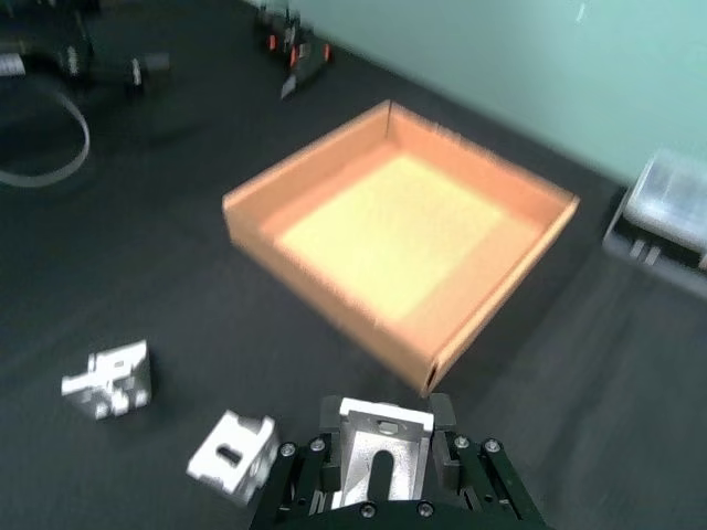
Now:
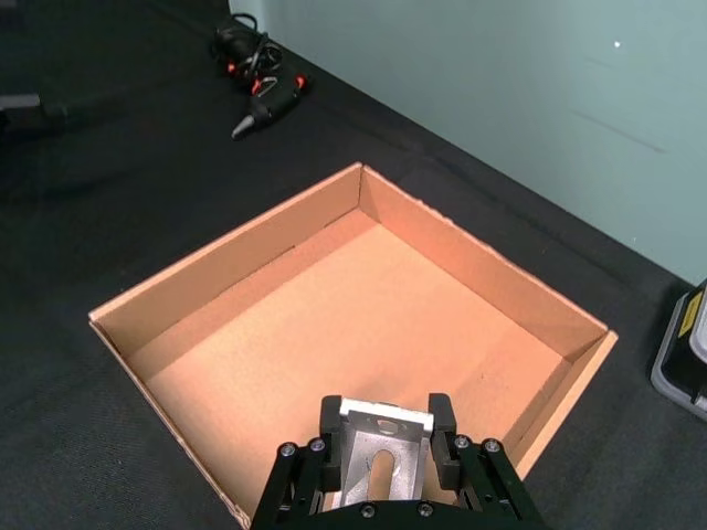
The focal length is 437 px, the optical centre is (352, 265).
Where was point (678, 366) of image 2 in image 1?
[618, 226]
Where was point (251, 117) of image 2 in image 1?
[294, 79]
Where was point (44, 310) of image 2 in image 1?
[174, 216]
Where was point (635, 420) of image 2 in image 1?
[592, 266]
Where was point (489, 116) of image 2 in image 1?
[476, 81]
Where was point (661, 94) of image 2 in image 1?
[615, 51]
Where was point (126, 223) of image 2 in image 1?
[215, 159]
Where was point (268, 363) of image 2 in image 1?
[339, 240]
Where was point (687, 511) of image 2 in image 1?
[623, 312]
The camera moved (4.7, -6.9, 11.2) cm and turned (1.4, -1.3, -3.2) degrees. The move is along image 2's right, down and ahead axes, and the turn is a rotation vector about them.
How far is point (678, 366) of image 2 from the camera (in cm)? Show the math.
Same point in image 1: (618, 226)
Lens distortion: small
With the camera's turn undone = (618, 226) rotated by (-1.4, 1.3, 3.2) degrees = (633, 252)
Shift in y = 252 - 366 = -114 px
Pixels from centre = 252 - 265 = -13 px
Depth = (focal length × move down - pixels from centre × move ahead) / shift = (437 × (-6.9) - (-13) × 11.2) / (-114) = (-3015.3 - (-145.6)) / (-114) = -2869.7 / (-114) = 25.2 cm
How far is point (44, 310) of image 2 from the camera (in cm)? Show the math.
Same point in image 1: (174, 216)
Lens distortion: small
With the camera's turn undone = (174, 216) rotated by (-1.4, 1.3, 3.2) degrees = (189, 218)
Shift in x = 189 - 44 = 145 px
Pixels from centre = 189 - 352 = -163 px
Depth = (focal length × move right - pixels from centre × move ahead) / shift = (437 × 4.7 - (-163) × 11.2) / 145 = (2053.9 - (-1825.6)) / 145 = 3879.5 / 145 = 26.8 cm
